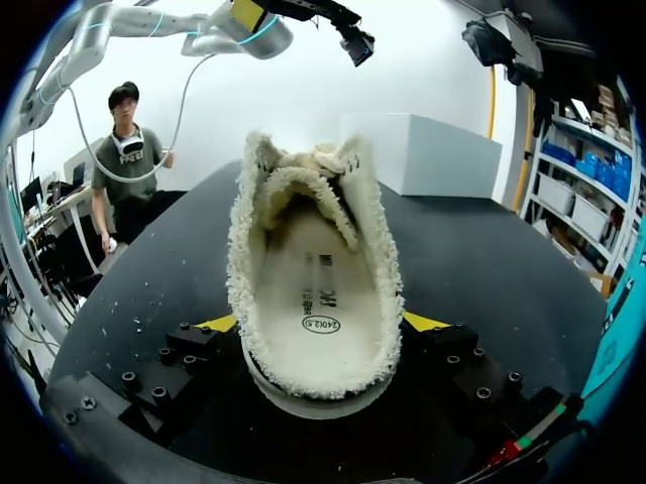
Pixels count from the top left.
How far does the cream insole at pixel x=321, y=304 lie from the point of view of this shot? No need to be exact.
10 cm.

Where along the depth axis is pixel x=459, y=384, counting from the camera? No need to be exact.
5 cm.

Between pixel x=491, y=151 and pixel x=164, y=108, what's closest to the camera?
Pixel x=491, y=151.

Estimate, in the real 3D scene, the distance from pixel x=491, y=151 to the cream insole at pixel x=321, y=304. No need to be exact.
49 cm.

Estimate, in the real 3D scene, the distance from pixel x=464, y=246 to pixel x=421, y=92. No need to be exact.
150 cm.

